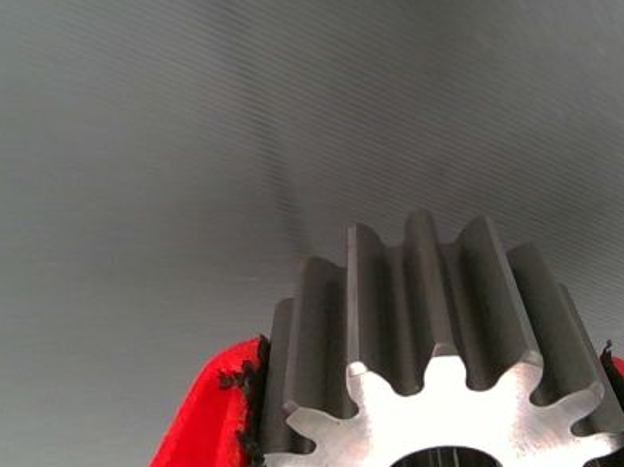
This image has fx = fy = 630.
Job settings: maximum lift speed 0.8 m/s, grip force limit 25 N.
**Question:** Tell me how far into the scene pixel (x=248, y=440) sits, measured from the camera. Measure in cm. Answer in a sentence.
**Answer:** The depth of pixel (x=248, y=440) is 7.6 centimetres.

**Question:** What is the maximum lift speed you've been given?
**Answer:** The maximum lift speed is 0.8 m/s.

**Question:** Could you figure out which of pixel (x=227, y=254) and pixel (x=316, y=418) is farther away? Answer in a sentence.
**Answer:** In this photo, of pixel (x=227, y=254) and pixel (x=316, y=418), the more distant one is pixel (x=227, y=254).

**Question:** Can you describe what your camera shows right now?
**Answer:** A grey metal gear with a shiny toothed face sits between red gripper fingers with ragged black edges, in front of a plain grey surface.

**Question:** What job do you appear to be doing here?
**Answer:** I seem to be gripping and handling a metal gear.

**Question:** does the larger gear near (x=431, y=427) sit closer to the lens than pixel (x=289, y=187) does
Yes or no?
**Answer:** Yes

